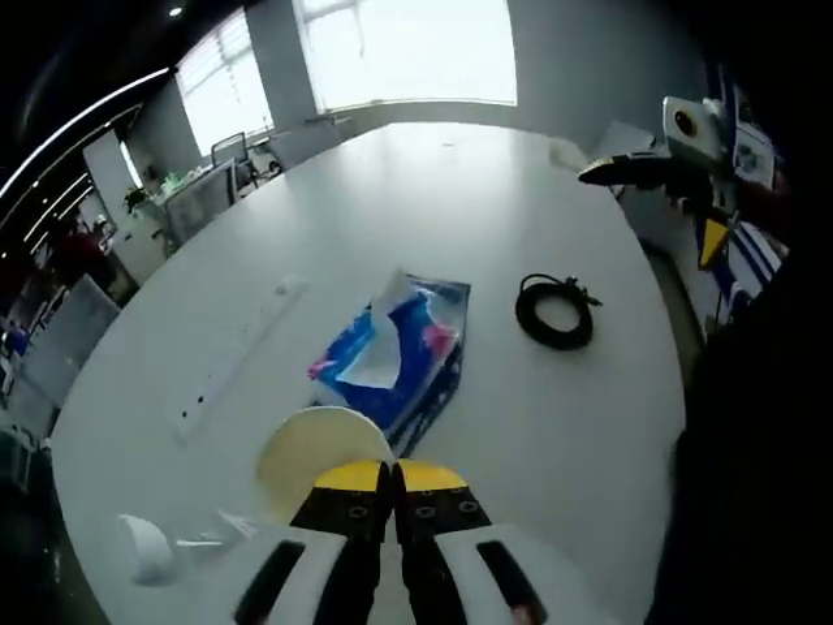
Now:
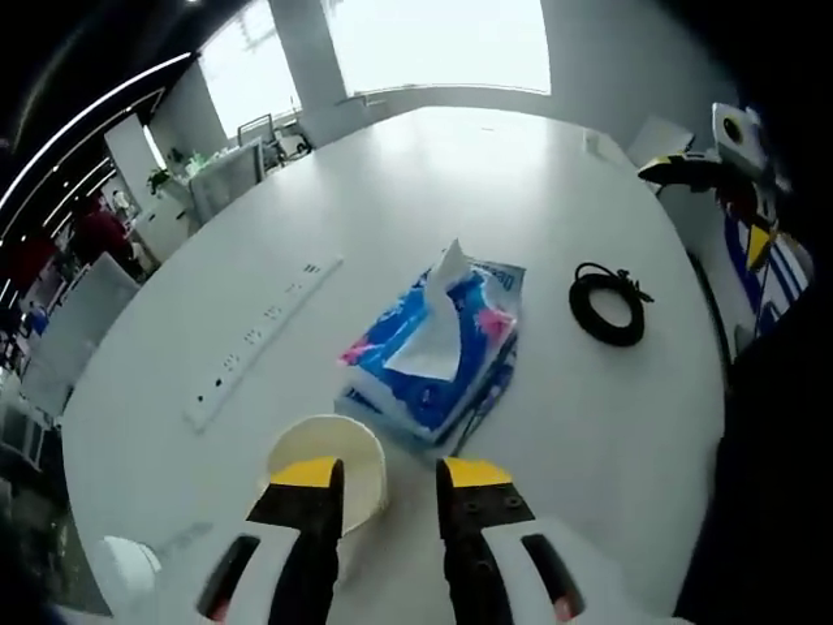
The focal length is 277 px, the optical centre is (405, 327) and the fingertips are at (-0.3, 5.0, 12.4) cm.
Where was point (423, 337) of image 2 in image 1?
[370, 354]
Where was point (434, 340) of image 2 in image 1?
[378, 356]
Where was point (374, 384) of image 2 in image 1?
[331, 395]
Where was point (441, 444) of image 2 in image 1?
[393, 445]
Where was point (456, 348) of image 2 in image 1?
[397, 361]
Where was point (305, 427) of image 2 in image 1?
[288, 431]
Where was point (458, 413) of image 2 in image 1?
[406, 417]
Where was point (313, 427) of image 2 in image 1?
[294, 431]
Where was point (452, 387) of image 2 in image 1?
[402, 395]
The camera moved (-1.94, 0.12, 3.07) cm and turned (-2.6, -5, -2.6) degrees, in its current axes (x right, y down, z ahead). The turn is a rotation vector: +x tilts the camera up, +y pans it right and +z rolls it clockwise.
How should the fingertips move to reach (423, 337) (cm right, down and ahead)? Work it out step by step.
In image 1: (370, 354)
Lens distortion: small
Without the rotation = (370, 354) rotated by (2.6, 5, 2.6) degrees = (394, 340)
Shift in x = 394 - 423 = -29 px
Pixels from centre = 394 - 405 = -11 px
Depth = (focal length · move right - pixels from centre · move ahead) / shift = (277 · (-1.94) - (-11) · 3.07) / (-29) = (-537.38 - (-33.77)) / (-29) = -503.61 / (-29) = 17.4 cm
Right of the camera = (x - centre x) · depth / focal length = (423 - 405) · 17.4 / 277 = 1.1 cm
Down from the camera = (y - centre y) · depth / focal length = (337 - 327) · 17.4 / 277 = 0.6 cm
Offset = (right, down, depth) - fingertips = (1.1, 0.6, 17.4) - (-0.3, 5.0, 12.4) = (1.4, -4.4, 5.0) cm
Between the fingers? no
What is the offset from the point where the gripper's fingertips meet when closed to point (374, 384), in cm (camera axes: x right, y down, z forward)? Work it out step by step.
In image 1: (331, 395)
Lens distortion: too large to triangulate
Estimated depth ≈ 19.9 cm
Right of the camera = (x - centre x) · depth / focal length = (374 - 405) · 19.9 / 277 = -2.2 cm
Down from the camera = (y - centre y) · depth / focal length = (384 - 327) · 19.9 / 277 = 4.1 cm
Offset = (right, down, depth) - fingertips = (-2.2, 4.1, 19.9) - (-0.3, 5.0, 12.4) = (-1.9, -0.9, 7.5) cm
Between the fingers? no
